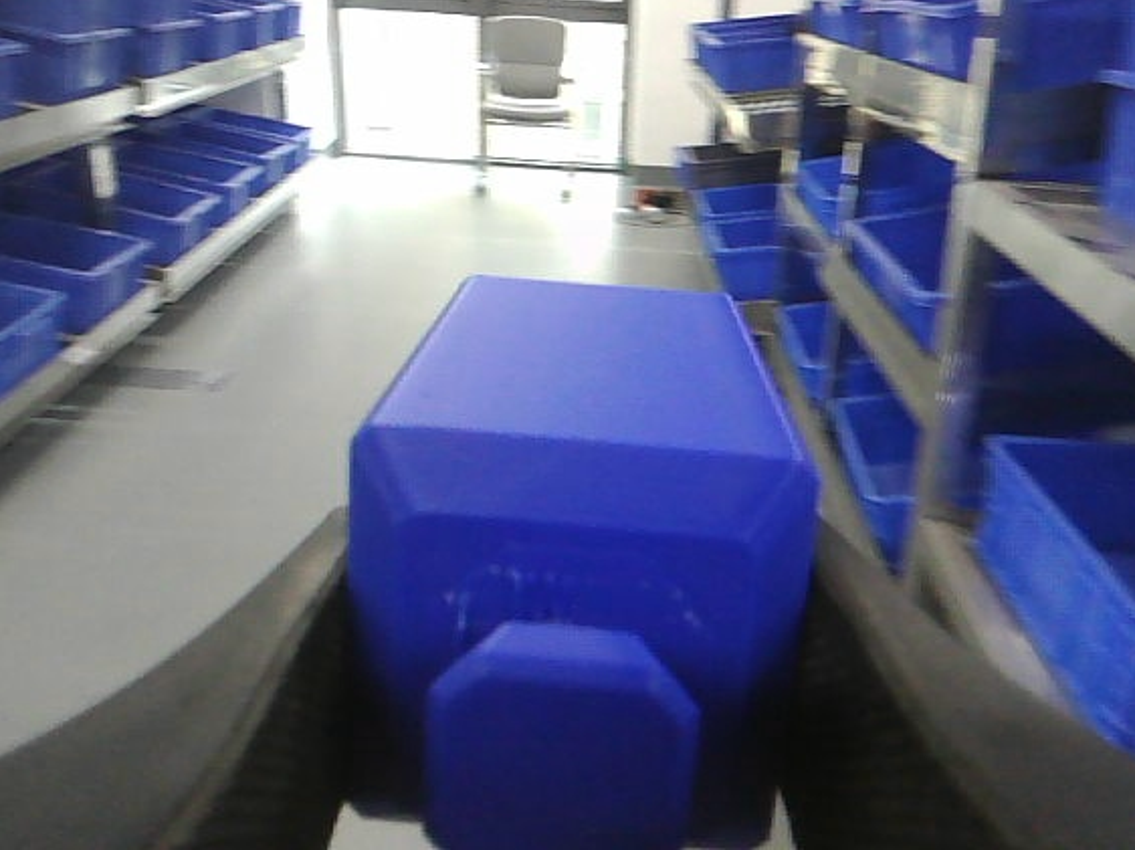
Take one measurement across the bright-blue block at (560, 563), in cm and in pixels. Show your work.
Actual size ≈ 4.6 cm
Edges: (348, 563), (810, 563)
Apparent size = 810 - 348 = 462 px
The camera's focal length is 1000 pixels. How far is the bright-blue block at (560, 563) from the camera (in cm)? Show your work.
Distance = focal length * actual size / apparent size = 1000 * 4.6 / 462 = 10.0 cm
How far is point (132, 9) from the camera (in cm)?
263.4
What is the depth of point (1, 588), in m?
1.83
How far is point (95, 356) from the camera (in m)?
2.49
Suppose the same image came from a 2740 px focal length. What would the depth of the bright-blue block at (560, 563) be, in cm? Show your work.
Distance = focal length * actual size / apparent size = 2740 * 4.6 / 462 = 27.3 cm
